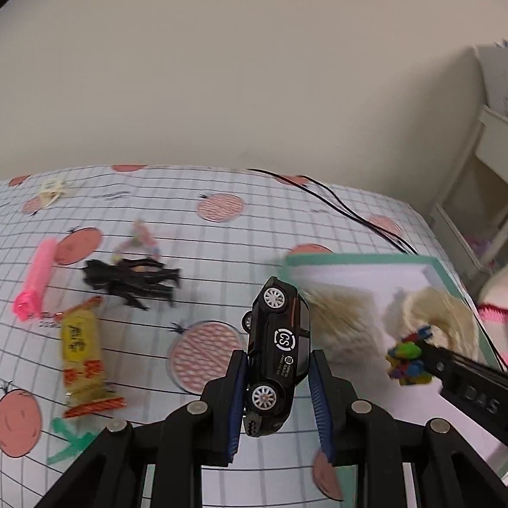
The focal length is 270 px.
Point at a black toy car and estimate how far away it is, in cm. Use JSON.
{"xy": [276, 351], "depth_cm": 10.7}
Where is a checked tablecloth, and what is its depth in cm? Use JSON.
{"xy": [219, 284], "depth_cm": 26.2}
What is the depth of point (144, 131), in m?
0.380
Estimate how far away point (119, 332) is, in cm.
20.6
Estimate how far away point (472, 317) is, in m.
0.221
